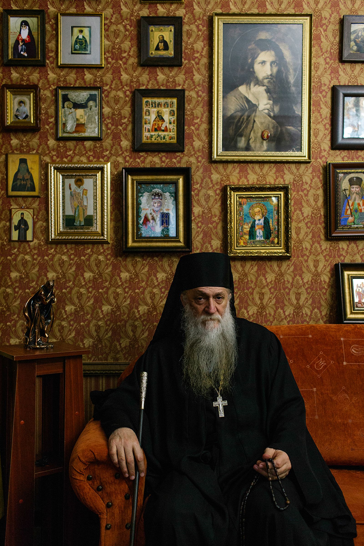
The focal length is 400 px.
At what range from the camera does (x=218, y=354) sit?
226 centimetres

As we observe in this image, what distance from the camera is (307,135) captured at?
2.95 meters

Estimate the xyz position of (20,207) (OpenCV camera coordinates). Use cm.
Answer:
(-119, -48, 295)

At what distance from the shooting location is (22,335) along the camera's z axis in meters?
2.93

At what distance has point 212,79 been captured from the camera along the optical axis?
9.60ft

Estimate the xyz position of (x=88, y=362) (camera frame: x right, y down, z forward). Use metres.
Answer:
(-0.68, 0.65, 2.91)

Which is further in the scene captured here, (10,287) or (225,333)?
(10,287)

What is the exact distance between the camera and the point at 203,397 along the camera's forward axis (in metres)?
2.18

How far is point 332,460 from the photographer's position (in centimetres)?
235

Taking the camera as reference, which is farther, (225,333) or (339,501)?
(225,333)

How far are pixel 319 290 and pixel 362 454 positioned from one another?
1.12m

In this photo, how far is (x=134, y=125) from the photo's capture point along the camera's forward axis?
9.60 feet

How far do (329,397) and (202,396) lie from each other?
0.83m

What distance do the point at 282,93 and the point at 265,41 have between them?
1.31ft

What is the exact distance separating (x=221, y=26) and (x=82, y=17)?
1.00 metres

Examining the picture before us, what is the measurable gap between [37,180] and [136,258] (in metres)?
0.91

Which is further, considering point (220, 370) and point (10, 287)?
point (10, 287)

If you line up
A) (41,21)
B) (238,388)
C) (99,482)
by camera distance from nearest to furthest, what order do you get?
(99,482) < (238,388) < (41,21)

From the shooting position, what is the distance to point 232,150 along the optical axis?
2941 millimetres

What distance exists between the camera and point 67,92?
2.92 meters

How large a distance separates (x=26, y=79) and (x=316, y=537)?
3.29 m

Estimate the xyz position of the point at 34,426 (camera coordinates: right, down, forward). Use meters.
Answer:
(-0.83, 0.87, 2.26)

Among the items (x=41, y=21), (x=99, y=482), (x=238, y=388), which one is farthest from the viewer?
(x=41, y=21)
